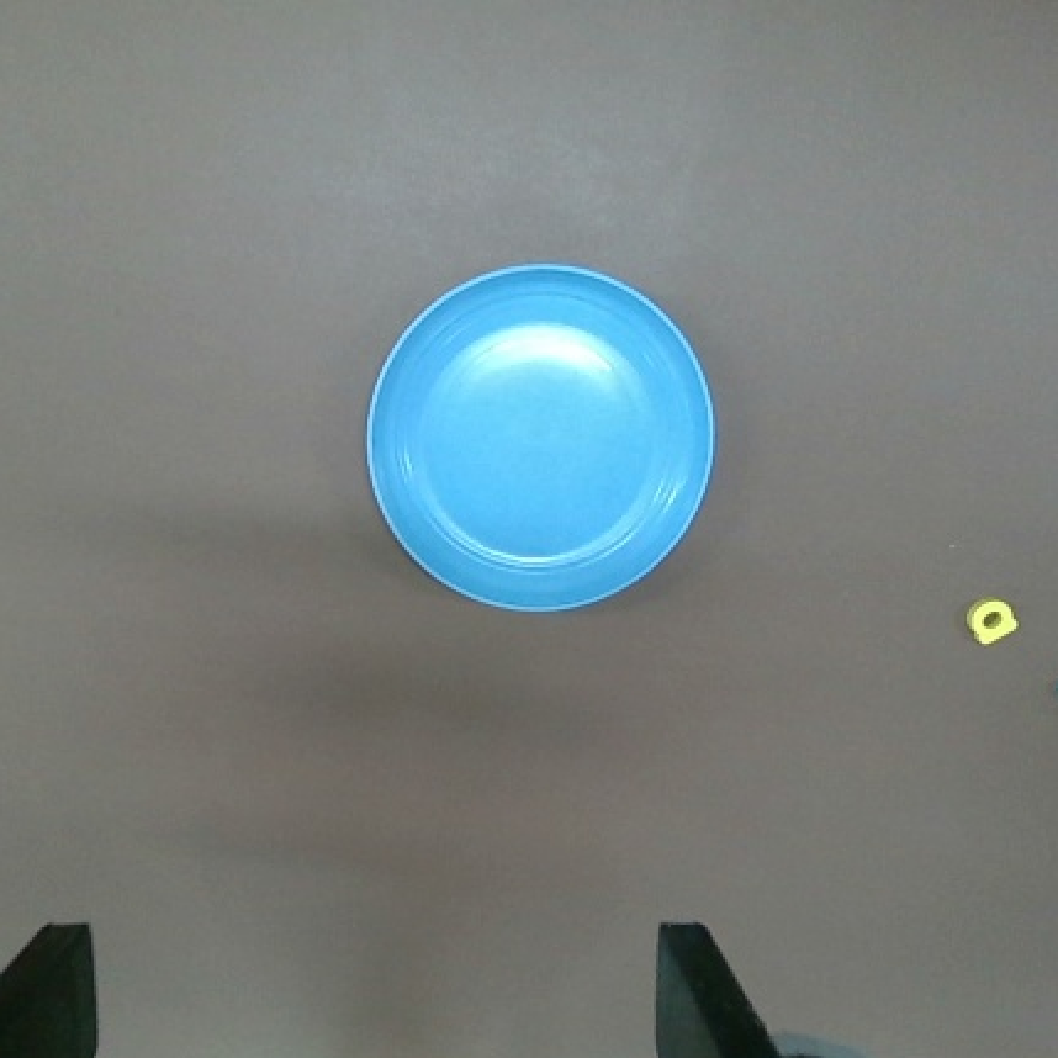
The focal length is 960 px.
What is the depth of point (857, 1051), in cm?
66.3
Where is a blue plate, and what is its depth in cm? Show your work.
Position in the image: (538, 430)
Edges: (368, 437), (713, 437)
Size in pixels = 713 − 368 = 345 px
Actual size ≈ 19.7 cm
Distance = focal length × actual size / size in pixels = 960 × 19.7 / 345 = 54.8 cm
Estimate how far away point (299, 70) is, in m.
0.525
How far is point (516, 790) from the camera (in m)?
0.624
